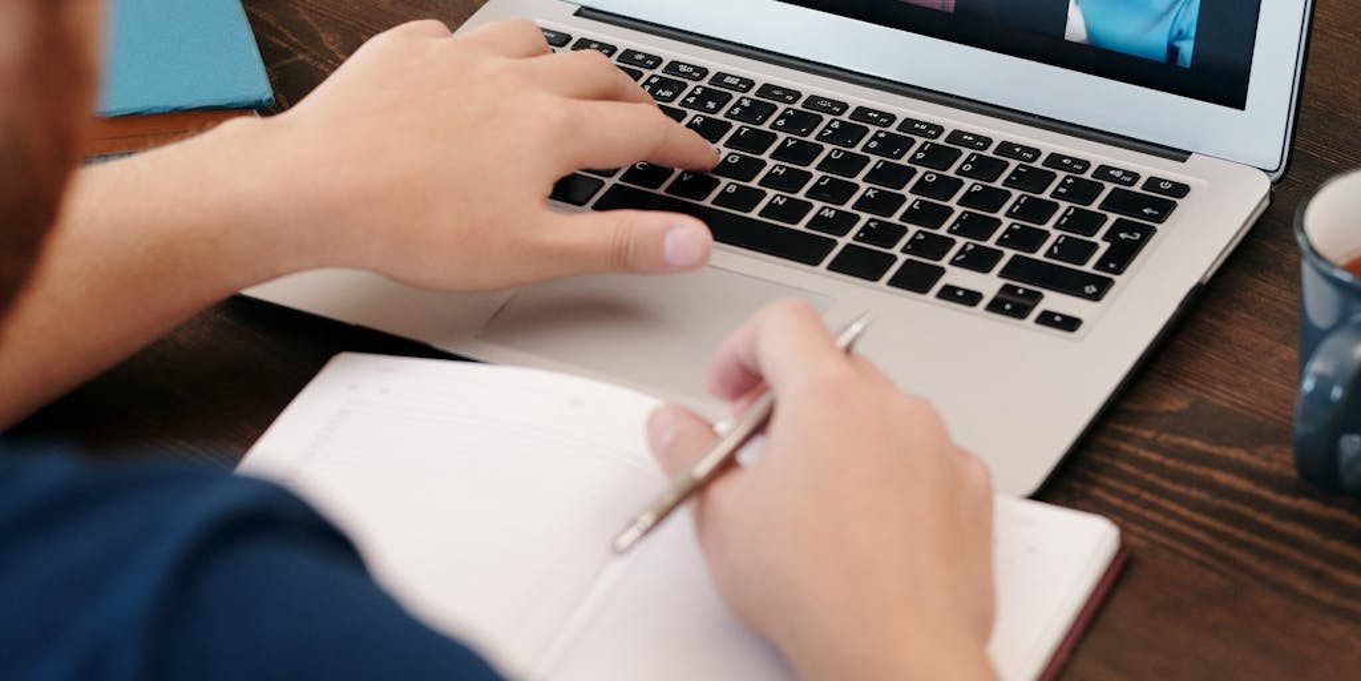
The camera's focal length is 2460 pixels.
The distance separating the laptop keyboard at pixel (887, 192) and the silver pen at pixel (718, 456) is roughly 221 millimeters.
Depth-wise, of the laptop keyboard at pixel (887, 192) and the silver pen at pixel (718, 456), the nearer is the silver pen.
